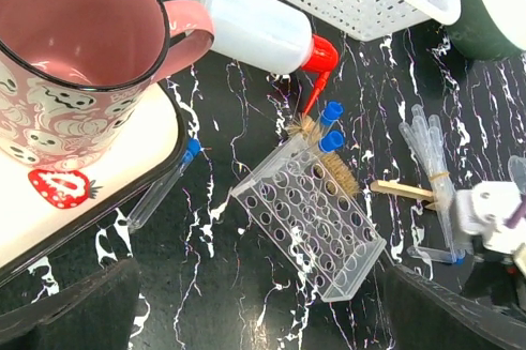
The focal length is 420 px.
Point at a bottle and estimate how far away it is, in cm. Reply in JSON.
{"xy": [252, 31], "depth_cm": 35.2}
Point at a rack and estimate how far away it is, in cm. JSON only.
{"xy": [316, 231], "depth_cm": 39.2}
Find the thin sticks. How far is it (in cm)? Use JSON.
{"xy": [402, 187], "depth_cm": 46.0}
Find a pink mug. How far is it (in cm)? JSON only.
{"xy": [59, 60], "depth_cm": 27.2}
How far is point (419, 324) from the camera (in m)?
0.117
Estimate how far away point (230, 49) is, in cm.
36.0
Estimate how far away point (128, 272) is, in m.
0.136
